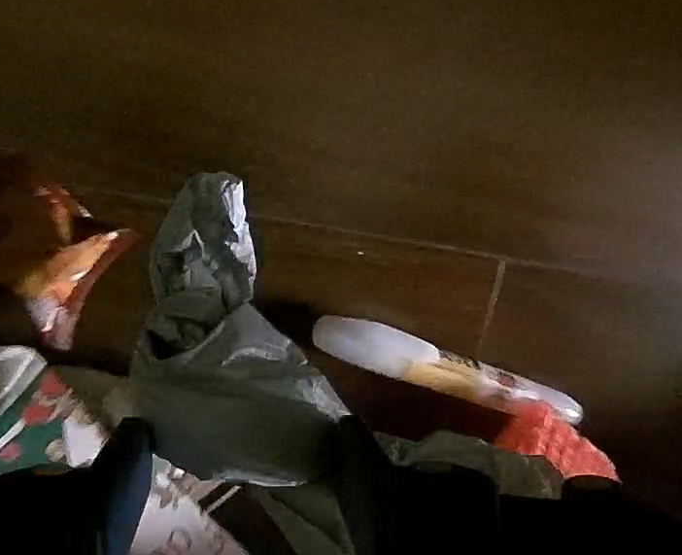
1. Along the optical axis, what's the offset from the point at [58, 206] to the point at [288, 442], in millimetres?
-130 mm
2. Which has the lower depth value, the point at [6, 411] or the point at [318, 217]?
the point at [6, 411]
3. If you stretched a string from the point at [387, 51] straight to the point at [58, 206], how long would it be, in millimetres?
146 mm
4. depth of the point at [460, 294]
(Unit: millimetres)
322 mm
